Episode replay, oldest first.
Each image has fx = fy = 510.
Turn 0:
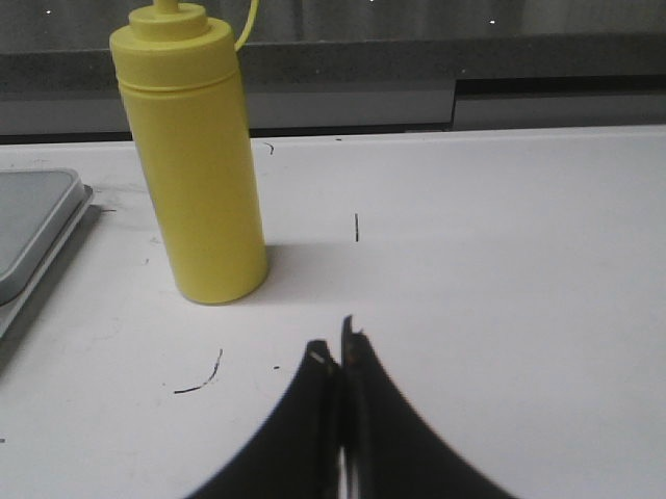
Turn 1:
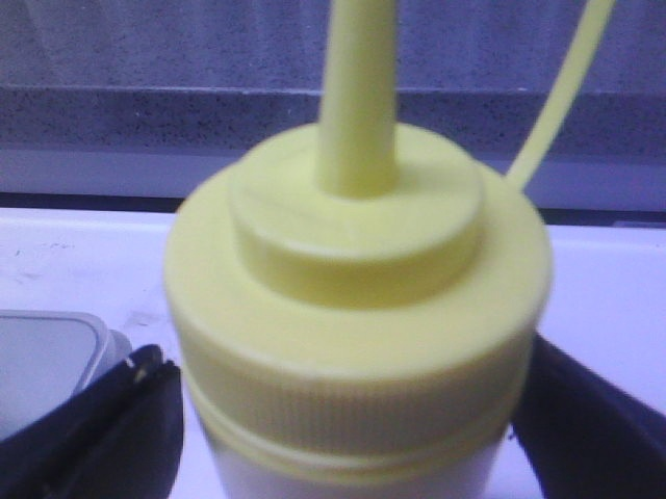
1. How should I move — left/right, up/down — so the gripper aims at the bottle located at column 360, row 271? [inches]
right: 0.0; up: 1.8
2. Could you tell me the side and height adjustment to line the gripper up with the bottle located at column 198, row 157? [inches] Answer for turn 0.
left: 2.9; up: 0.6
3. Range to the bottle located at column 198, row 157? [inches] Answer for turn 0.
10.6
